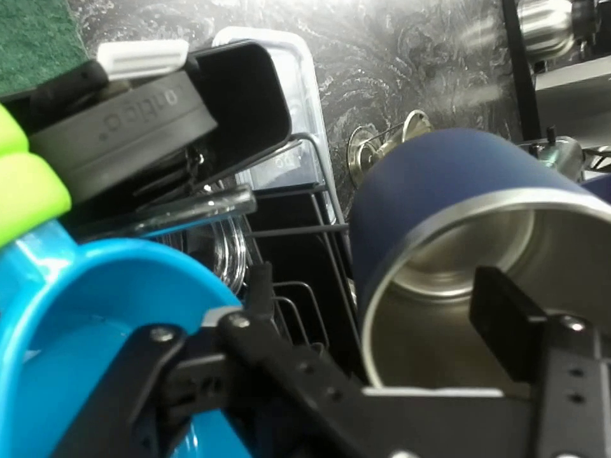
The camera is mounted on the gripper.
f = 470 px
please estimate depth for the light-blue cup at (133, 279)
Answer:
Roughly 16.7 cm
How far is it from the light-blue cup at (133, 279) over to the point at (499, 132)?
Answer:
Roughly 118.3 cm
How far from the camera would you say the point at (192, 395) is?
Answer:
Roughly 11.3 cm
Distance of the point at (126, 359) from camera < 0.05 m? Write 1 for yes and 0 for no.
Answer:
0
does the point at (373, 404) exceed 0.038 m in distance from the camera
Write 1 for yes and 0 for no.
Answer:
1
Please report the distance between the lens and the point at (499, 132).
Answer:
Roughly 118.5 cm
